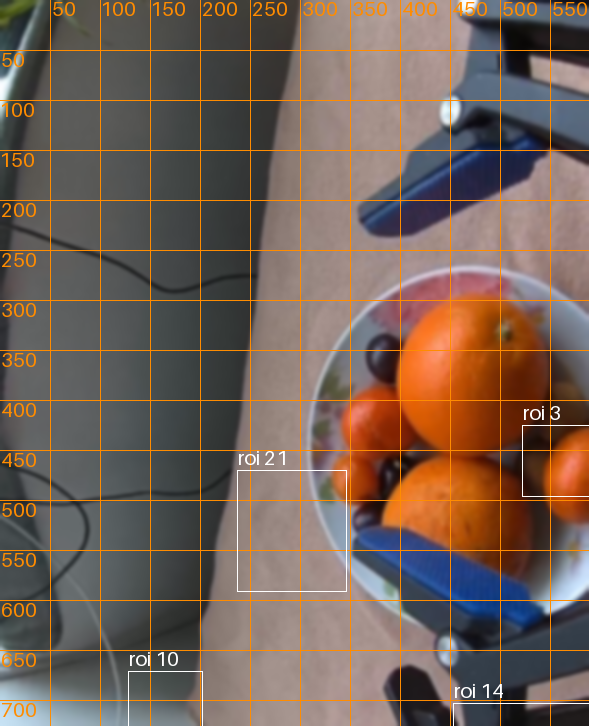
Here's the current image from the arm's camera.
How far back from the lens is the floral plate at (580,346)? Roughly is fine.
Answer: 0.15m.
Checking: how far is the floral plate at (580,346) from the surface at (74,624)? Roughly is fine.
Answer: 0.57m.
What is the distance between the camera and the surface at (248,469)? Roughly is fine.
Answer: 0.32m.
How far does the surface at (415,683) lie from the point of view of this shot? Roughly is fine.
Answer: 0.12m.
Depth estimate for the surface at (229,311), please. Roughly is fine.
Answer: 0.46m.
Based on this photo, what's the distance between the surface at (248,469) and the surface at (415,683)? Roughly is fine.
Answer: 0.22m.
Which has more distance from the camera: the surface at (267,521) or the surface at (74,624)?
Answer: The surface at (74,624).
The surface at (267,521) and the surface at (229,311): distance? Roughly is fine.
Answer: 0.24m.
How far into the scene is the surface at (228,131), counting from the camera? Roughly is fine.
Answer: 0.41m.
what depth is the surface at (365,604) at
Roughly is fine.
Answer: 0.25m.
